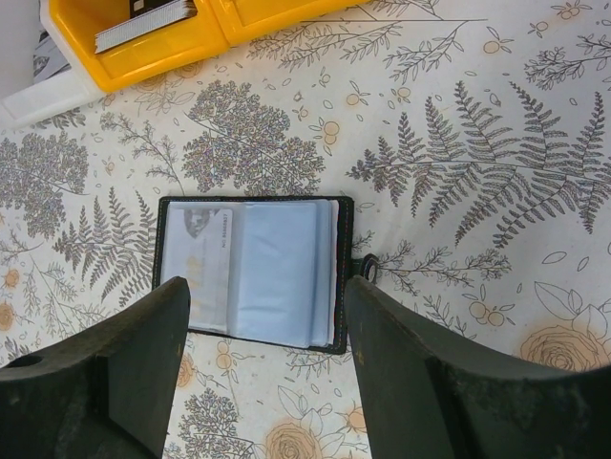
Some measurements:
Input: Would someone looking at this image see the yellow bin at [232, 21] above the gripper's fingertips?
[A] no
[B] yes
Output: [B] yes
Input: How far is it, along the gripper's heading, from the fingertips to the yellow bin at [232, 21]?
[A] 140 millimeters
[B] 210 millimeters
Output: [B] 210 millimeters
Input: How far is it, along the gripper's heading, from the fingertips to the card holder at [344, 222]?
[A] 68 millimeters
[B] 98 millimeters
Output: [B] 98 millimeters
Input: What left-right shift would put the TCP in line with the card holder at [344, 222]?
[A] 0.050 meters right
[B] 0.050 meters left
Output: [A] 0.050 meters right
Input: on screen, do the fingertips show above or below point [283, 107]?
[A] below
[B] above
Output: [A] below
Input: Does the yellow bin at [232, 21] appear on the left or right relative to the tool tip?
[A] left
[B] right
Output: [A] left
